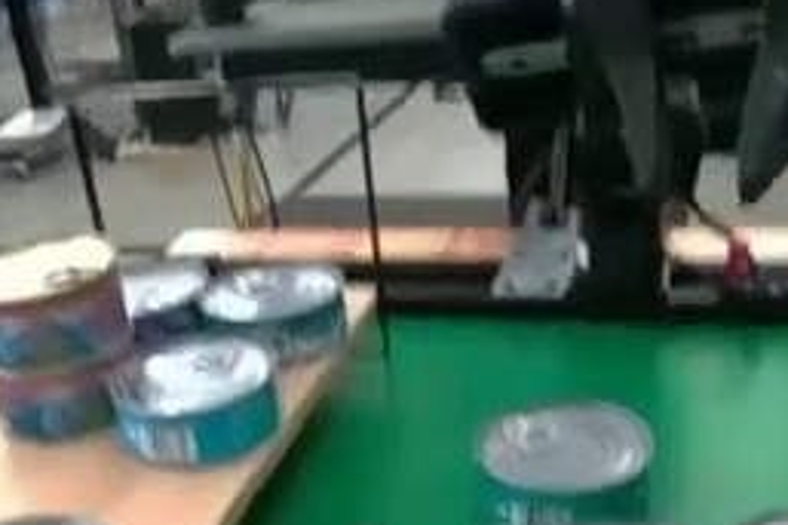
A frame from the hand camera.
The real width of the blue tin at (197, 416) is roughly 7.9 cm.
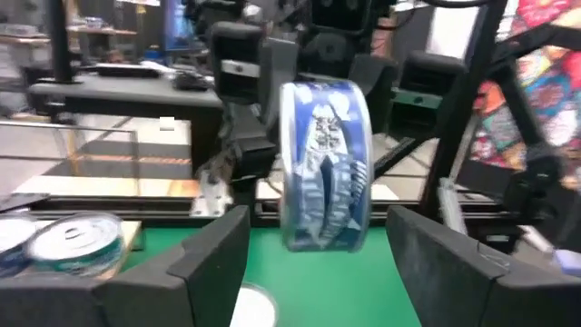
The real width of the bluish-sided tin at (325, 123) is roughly 3.4 cm.
